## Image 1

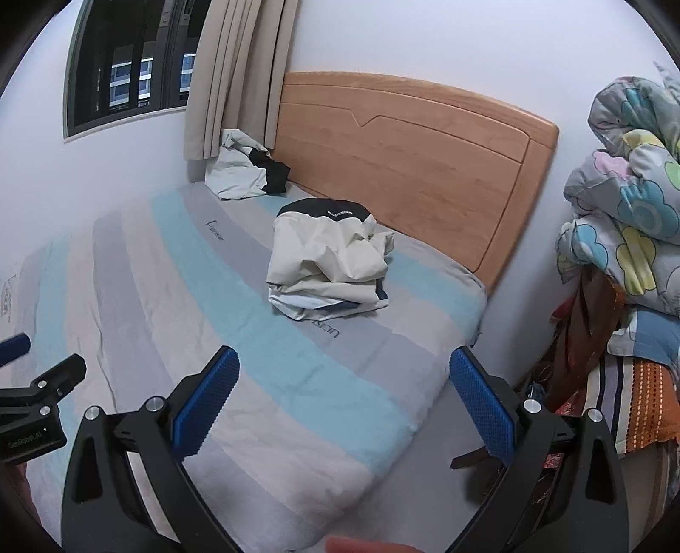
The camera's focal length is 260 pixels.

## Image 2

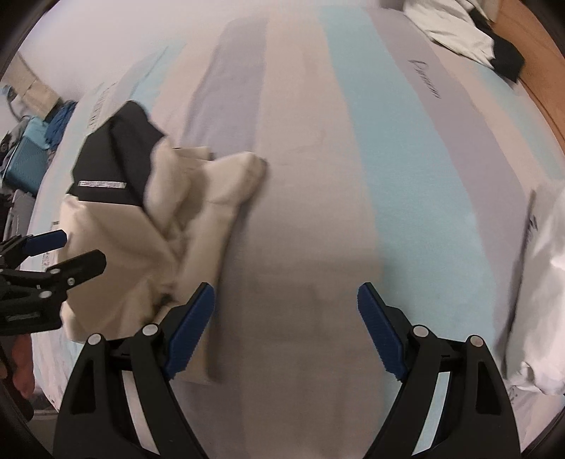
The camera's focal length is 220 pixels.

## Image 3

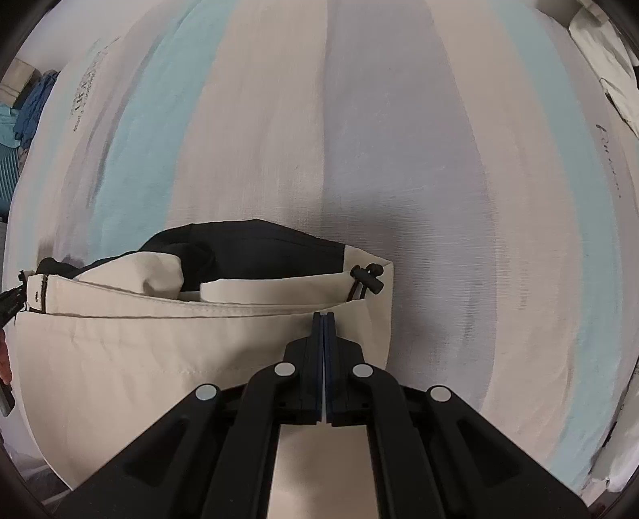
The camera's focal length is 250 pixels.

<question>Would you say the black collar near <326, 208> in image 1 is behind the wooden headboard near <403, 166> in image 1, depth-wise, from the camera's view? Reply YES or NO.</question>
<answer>NO</answer>
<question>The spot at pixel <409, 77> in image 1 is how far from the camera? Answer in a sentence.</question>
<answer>The depth is 752 mm.</answer>
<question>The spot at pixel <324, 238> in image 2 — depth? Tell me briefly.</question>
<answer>242 mm.</answer>
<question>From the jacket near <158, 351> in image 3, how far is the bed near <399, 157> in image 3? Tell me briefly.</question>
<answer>Looks like 240 mm.</answer>
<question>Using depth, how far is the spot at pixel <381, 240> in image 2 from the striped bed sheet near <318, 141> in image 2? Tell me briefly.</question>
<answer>~166 mm</answer>
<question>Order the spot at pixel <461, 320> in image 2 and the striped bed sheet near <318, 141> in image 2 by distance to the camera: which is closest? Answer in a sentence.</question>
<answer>The spot at pixel <461, 320> in image 2 is nearer the lens.</answer>
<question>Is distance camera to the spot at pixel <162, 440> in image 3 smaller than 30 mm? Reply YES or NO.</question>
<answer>NO</answer>
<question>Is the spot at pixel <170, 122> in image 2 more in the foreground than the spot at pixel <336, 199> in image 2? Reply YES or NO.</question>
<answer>NO</answer>
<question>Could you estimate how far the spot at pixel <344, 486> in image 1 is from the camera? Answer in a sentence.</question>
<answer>It's roughly 330 mm from the lens.</answer>
